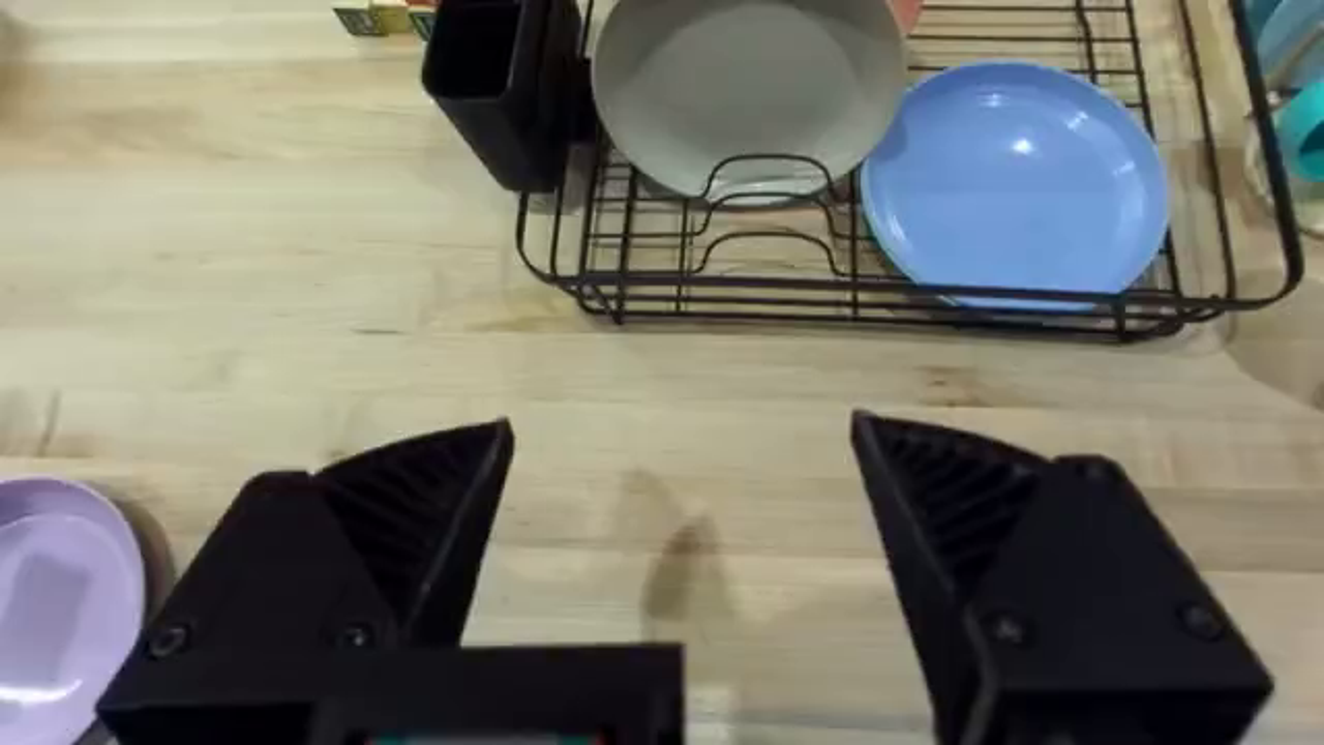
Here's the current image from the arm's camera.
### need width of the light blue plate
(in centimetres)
Approximately 18.1 centimetres.

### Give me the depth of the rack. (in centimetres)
I'd say 48.5 centimetres.

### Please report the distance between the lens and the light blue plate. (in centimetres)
About 47.6 centimetres from the camera.

